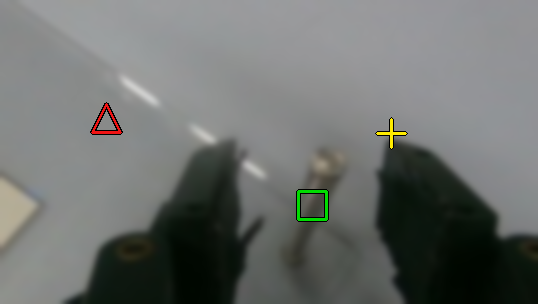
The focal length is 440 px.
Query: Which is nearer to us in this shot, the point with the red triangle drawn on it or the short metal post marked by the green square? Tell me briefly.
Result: The nearer one is the short metal post marked by the green square.
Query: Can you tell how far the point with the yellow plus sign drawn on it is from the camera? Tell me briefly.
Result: 15.8 centimeters from the camera.
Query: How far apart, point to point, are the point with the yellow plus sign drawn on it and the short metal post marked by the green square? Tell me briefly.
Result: They're about 6.4 centimeters apart.
